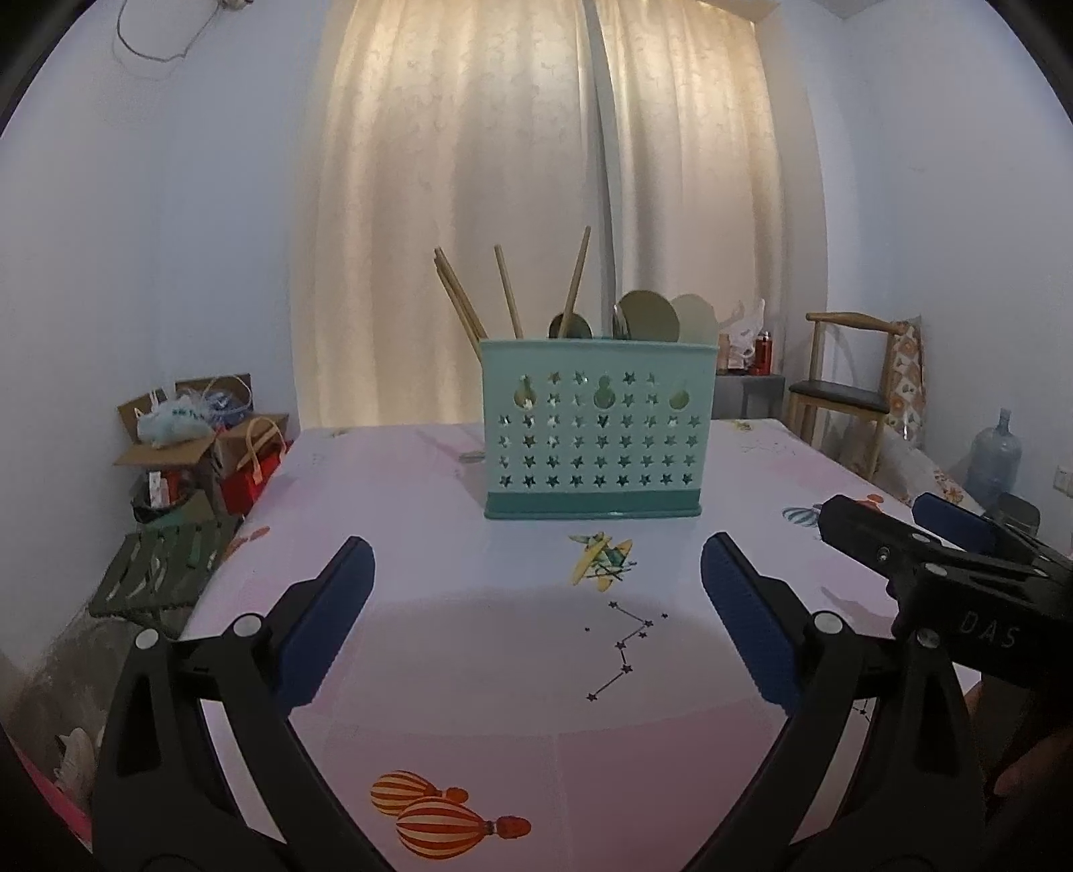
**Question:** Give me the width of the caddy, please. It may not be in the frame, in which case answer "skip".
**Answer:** 18.9 cm wide.

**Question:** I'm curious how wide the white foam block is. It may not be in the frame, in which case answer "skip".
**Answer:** skip

